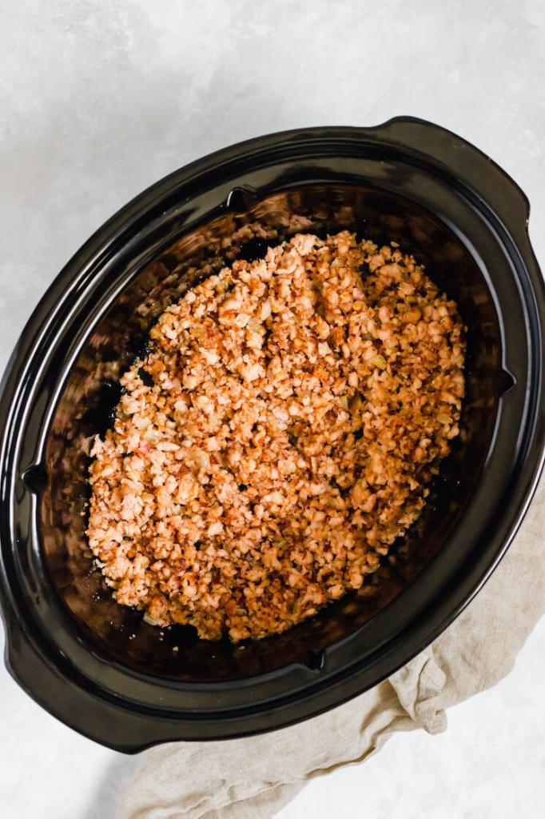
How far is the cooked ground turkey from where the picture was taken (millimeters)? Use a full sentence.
The distance from the camera to the cooked ground turkey is 548mm.

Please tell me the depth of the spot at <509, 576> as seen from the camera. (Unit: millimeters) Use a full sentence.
The camera is separated from the spot at <509, 576> by 580mm.

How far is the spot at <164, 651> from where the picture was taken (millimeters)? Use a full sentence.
The scene depth at the spot at <164, 651> is 547mm.

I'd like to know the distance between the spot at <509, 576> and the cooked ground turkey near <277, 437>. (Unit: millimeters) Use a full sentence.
distance from the spot at <509, 576> to the cooked ground turkey near <277, 437> is roughly 146mm

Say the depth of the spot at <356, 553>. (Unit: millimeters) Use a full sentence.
The spot at <356, 553> is at a depth of 544mm.

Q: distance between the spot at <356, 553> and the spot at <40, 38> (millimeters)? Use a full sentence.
The spot at <356, 553> and the spot at <40, 38> sit about 312mm from each other.

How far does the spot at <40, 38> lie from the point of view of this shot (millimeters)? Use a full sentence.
The spot at <40, 38> appears at a camera distance of 577mm.

